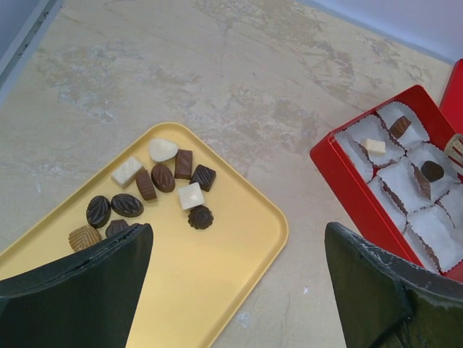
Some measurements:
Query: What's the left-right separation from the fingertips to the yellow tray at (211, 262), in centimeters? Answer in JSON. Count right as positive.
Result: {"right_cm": -4.1}
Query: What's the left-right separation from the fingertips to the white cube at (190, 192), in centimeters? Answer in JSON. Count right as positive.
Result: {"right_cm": -6.6}
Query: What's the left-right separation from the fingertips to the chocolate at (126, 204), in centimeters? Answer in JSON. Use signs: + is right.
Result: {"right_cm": -13.4}
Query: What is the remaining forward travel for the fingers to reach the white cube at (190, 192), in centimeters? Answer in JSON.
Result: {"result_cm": 15.2}
